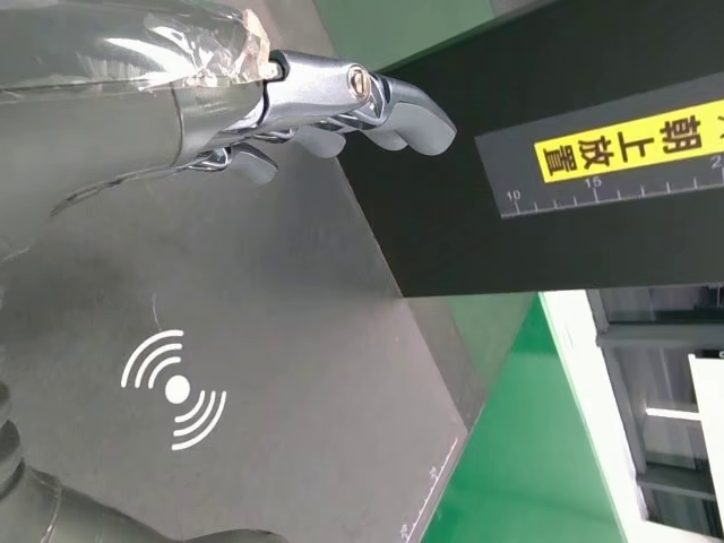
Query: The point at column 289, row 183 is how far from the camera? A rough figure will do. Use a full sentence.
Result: The point at column 289, row 183 is at a depth of 11 inches.
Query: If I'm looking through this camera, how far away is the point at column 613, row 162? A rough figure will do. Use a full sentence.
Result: From the viewpoint of this photo, the point at column 613, row 162 is 9 inches away.
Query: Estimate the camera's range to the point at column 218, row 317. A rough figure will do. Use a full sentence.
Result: The image puts the point at column 218, row 317 at a depth of 9 inches.
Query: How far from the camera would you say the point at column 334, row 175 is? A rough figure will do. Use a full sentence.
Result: The distance between the camera and the point at column 334, row 175 comes out to 12 inches.
